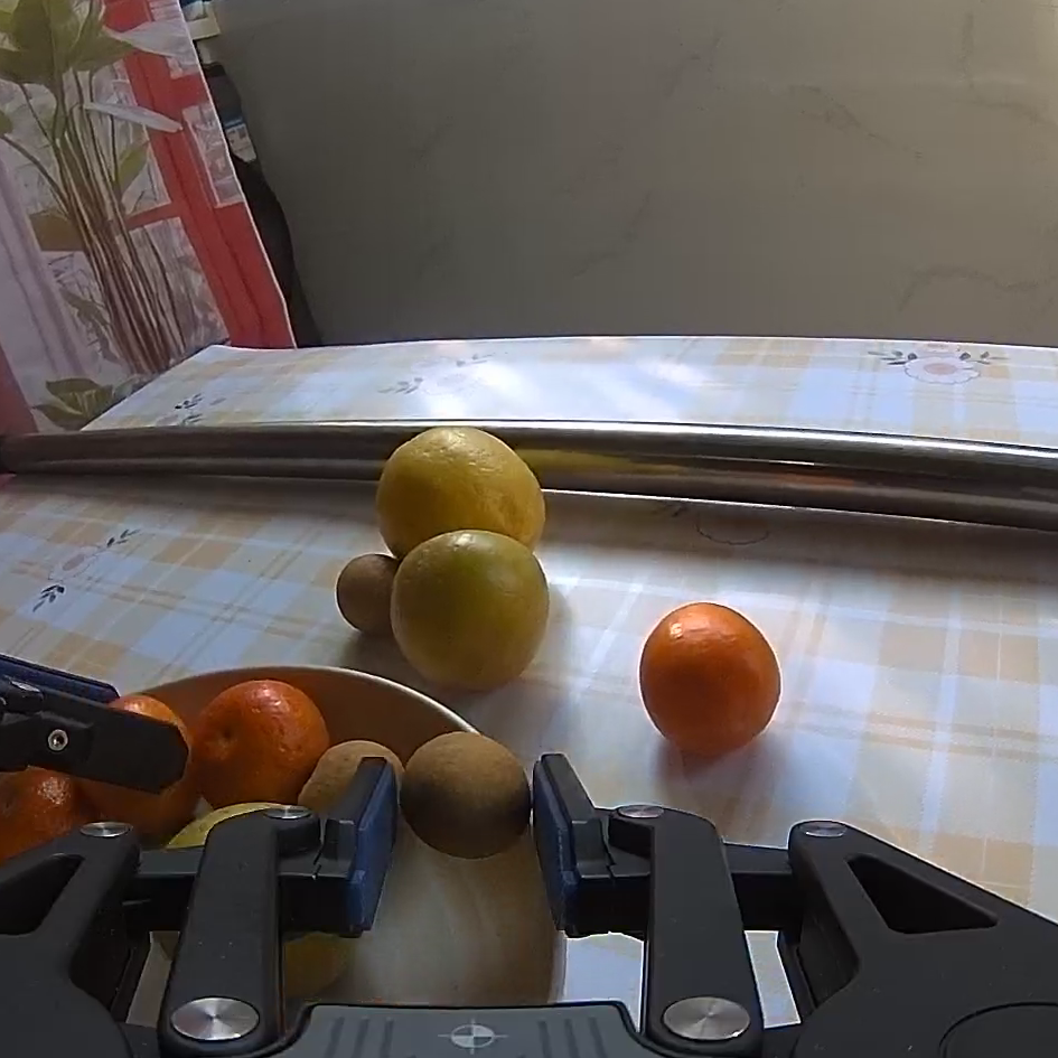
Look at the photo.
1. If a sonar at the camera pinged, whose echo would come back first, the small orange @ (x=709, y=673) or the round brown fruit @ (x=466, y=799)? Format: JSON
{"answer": "the round brown fruit"}
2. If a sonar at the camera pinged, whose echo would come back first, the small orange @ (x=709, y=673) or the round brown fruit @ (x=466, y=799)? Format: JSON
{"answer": "the round brown fruit"}
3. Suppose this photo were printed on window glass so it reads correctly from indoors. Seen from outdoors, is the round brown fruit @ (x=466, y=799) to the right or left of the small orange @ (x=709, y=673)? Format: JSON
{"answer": "right"}
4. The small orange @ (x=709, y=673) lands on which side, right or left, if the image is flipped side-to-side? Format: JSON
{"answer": "left"}
